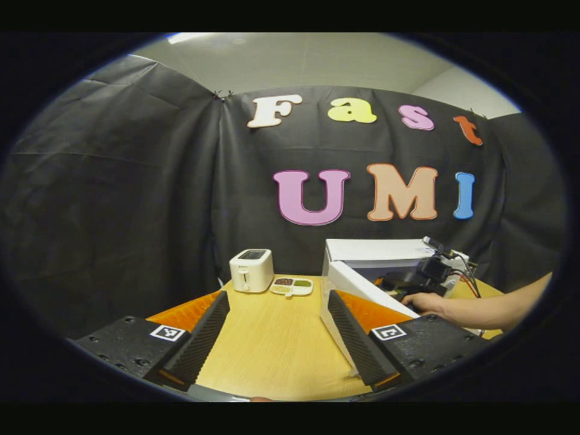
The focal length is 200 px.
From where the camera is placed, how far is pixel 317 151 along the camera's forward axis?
0.776 m

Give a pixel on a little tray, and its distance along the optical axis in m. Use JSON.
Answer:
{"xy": [292, 286], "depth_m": 0.744}

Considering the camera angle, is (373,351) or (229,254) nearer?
(373,351)

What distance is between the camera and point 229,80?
79.0 cm

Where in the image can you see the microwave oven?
(376,257)

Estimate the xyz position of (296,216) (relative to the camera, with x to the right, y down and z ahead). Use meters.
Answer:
(0.027, -0.005, 0.824)

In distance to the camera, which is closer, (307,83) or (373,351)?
(373,351)

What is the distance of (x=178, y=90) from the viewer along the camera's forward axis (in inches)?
21.52

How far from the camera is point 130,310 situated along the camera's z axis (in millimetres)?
419

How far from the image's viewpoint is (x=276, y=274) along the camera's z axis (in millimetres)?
871

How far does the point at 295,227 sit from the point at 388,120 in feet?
2.382

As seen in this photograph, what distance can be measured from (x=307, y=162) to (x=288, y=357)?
30.96 inches

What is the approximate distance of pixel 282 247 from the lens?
2.788ft

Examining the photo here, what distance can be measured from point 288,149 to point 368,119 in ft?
1.353

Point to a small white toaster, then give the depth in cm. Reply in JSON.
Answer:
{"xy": [252, 270], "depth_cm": 64.1}

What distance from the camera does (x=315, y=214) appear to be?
812mm

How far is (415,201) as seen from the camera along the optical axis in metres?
0.741

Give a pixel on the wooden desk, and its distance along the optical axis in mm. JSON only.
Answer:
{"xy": [273, 338], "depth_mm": 432}

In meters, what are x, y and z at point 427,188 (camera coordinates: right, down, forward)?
(0.642, -0.158, 0.725)

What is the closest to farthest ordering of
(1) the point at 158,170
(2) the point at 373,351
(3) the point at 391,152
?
1. (2) the point at 373,351
2. (1) the point at 158,170
3. (3) the point at 391,152

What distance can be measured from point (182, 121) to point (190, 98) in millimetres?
156
